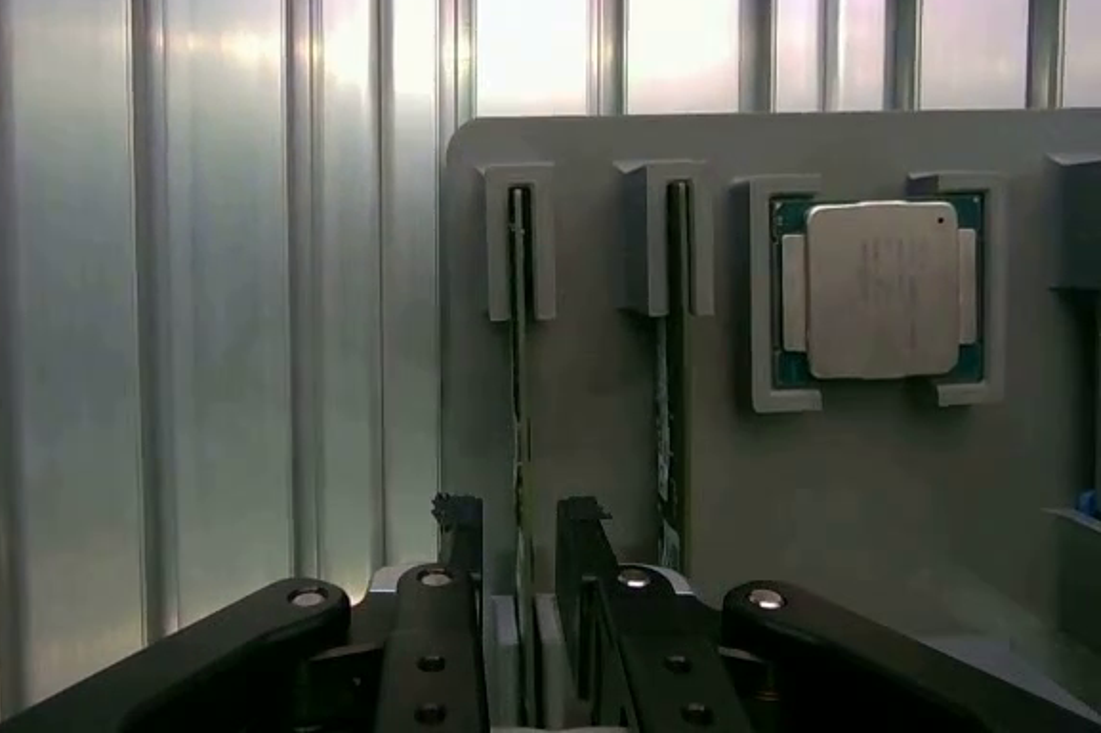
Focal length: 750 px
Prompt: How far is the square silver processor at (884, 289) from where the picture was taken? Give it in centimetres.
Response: Approx. 18.1 centimetres.

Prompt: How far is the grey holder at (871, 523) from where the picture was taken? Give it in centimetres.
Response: Approx. 19.8 centimetres.

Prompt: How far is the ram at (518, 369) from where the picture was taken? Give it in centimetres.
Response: Approx. 17.9 centimetres.

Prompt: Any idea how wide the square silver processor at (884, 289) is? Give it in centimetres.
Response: Approx. 3.8 centimetres.

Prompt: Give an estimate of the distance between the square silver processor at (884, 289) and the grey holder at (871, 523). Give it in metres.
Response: Approx. 0.065 metres.

